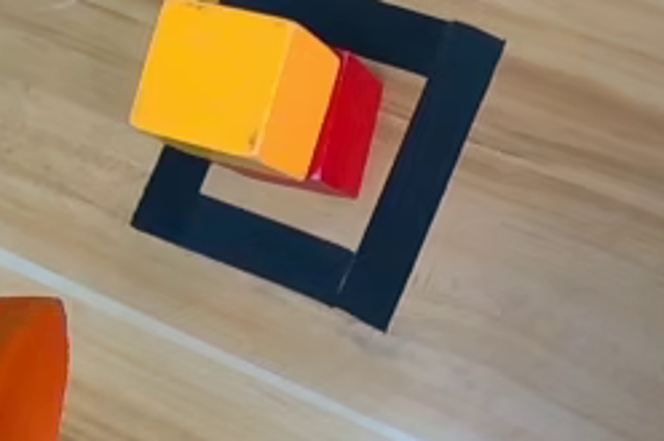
(1) The yellow cube less wide than 40 mm?
Solution: no
